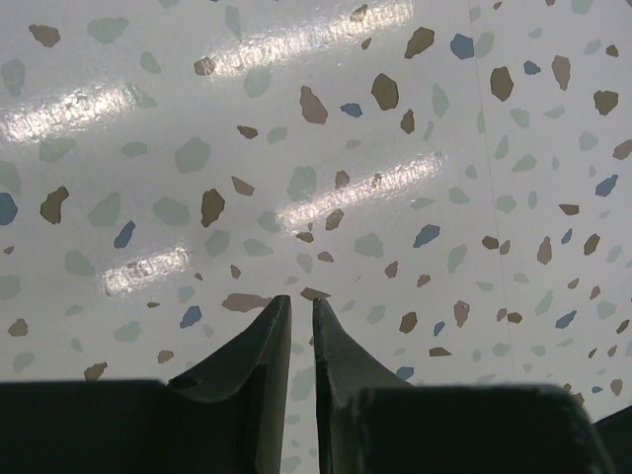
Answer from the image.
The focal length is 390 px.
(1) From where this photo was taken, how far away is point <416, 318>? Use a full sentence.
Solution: The distance from the camera to point <416, 318> is 256 millimetres.
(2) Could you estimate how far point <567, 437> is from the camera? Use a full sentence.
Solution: The picture puts point <567, 437> at a depth of 31 millimetres.
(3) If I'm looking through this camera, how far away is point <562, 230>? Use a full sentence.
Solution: Point <562, 230> is at a depth of 262 millimetres.
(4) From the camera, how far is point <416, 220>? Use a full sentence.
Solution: The range from the camera to point <416, 220> is 233 millimetres.
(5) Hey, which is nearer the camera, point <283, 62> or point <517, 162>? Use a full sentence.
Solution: For point <283, 62> versus point <517, 162>, closer to the camera is point <283, 62>.
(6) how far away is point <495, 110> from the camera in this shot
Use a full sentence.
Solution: The camera depth at point <495, 110> is 223 millimetres.
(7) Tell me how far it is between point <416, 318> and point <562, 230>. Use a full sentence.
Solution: The distance of point <416, 318> from point <562, 230> is about 118 millimetres.
